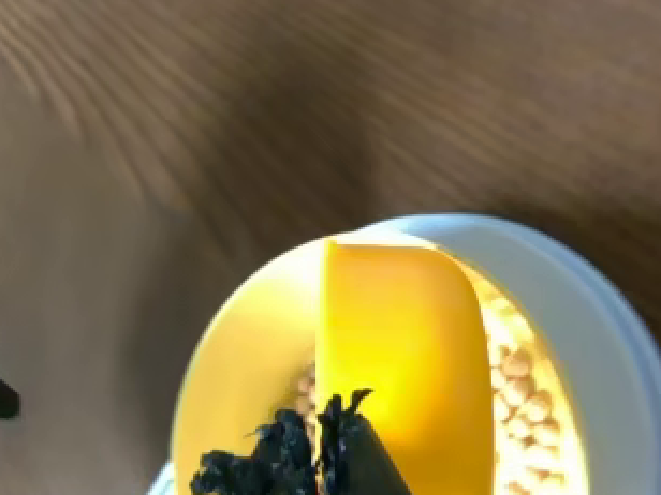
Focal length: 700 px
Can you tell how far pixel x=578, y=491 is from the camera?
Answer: 15.6 cm
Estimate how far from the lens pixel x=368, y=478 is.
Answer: 7.5 cm
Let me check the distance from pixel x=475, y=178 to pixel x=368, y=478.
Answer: 21.2 cm
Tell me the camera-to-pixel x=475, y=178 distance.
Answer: 27.4 cm
